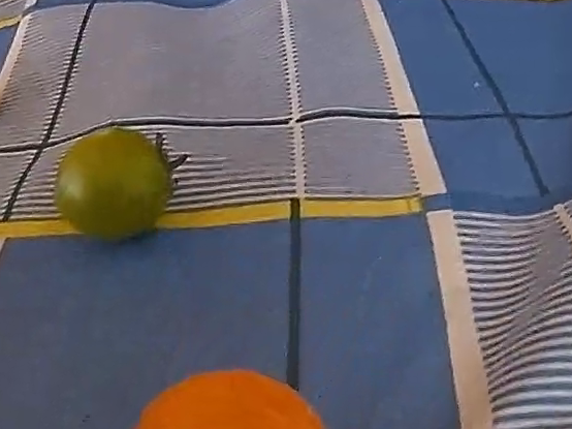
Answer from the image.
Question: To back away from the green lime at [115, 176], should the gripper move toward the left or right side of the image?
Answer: Right.

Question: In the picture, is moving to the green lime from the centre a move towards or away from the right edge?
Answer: Away from.

